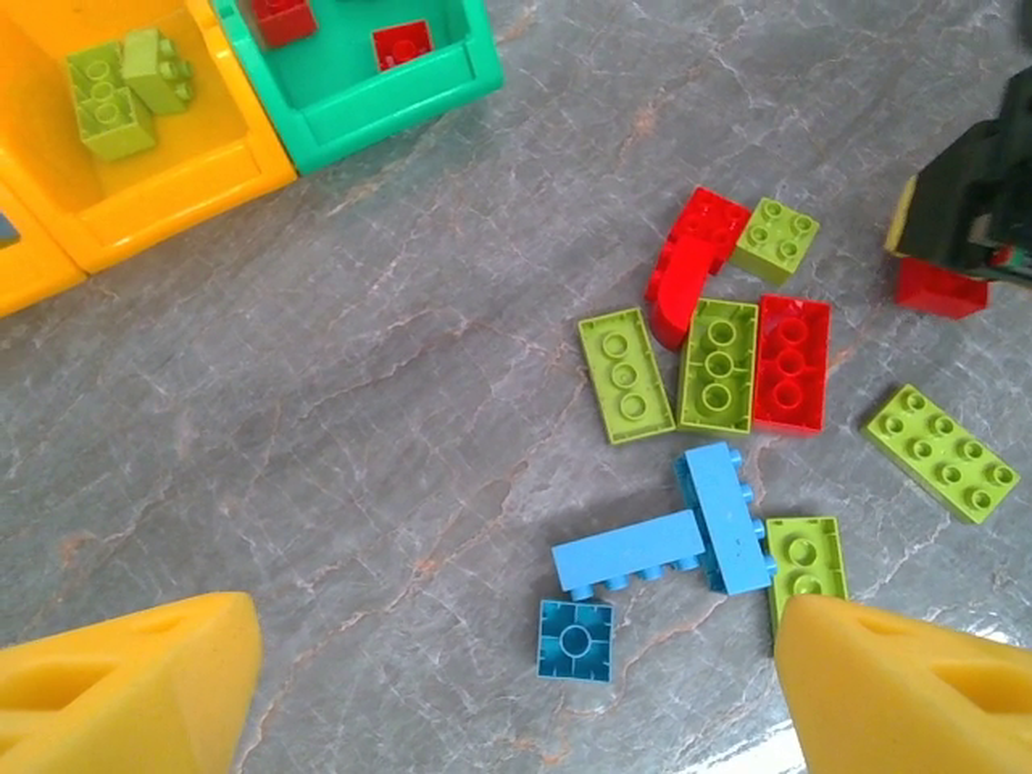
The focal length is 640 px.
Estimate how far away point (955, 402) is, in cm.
31.0
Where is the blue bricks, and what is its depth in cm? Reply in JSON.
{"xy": [678, 542], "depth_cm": 27.1}
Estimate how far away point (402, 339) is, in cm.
33.5
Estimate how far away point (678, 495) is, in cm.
30.7
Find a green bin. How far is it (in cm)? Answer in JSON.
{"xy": [395, 110], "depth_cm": 33.0}
